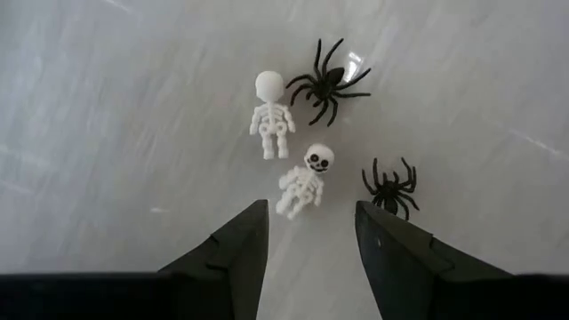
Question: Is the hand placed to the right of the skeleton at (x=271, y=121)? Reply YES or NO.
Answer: YES

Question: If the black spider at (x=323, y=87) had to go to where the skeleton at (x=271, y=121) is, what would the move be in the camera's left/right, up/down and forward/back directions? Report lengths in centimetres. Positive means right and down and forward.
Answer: -2.1, 1.5, -0.4

